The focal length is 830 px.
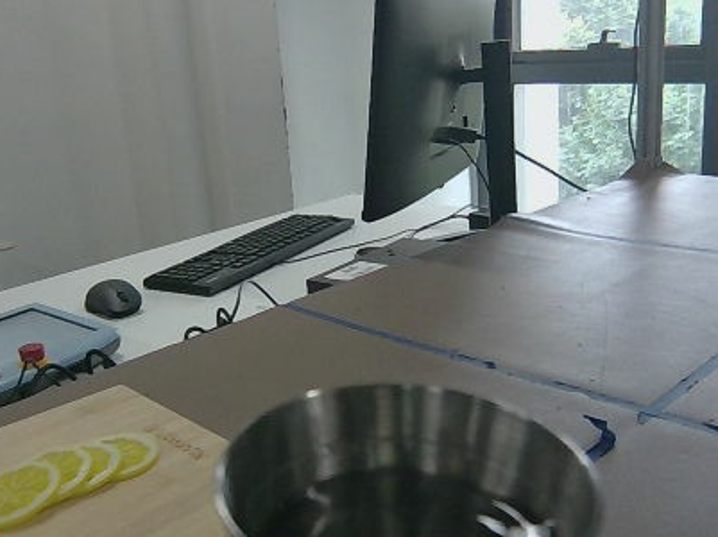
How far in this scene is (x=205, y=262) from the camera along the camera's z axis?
1365 millimetres

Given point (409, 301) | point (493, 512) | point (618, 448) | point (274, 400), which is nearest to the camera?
point (493, 512)

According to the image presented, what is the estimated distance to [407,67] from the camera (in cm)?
104.3

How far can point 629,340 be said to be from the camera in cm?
71.9

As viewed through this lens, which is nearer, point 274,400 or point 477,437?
point 477,437

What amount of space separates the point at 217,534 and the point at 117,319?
0.774m

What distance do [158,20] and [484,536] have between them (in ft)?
8.716

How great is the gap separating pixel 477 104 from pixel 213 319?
1.812 feet

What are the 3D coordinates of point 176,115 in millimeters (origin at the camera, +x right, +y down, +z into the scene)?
(-592, -496, 2686)

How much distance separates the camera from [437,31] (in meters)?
1.120

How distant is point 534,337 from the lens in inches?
29.17

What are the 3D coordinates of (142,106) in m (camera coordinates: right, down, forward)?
(-0.734, -0.549, 2.800)

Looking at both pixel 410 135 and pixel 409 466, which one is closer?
pixel 409 466

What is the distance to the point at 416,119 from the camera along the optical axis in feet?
3.615

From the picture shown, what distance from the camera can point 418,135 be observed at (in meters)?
1.121

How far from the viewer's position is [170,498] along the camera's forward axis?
48.6 centimetres

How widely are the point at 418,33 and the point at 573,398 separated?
23.21 inches

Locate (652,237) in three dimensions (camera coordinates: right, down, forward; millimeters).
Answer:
(354, -38, 1026)

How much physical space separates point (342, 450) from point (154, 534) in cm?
34.6

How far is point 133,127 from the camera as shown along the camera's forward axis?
285.0 cm

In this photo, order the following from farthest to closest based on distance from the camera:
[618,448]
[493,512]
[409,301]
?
1. [409,301]
2. [618,448]
3. [493,512]

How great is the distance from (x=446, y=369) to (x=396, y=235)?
0.833m

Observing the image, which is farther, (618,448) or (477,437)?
(618,448)
